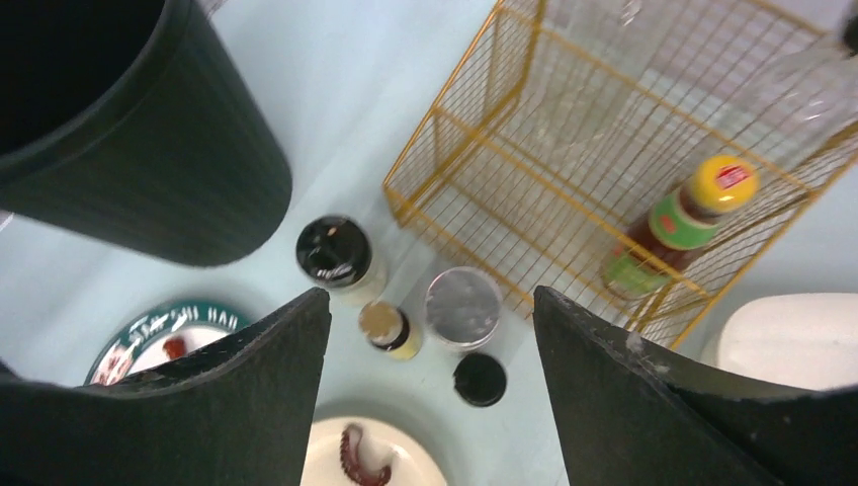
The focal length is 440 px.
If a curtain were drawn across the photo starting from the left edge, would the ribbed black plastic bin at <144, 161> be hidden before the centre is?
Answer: yes
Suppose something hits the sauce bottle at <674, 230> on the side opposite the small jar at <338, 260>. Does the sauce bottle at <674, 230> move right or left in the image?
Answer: left
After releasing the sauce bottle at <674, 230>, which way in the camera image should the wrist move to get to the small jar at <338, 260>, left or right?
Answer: left
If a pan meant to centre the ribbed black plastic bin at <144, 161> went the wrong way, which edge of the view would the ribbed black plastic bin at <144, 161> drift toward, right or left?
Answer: left
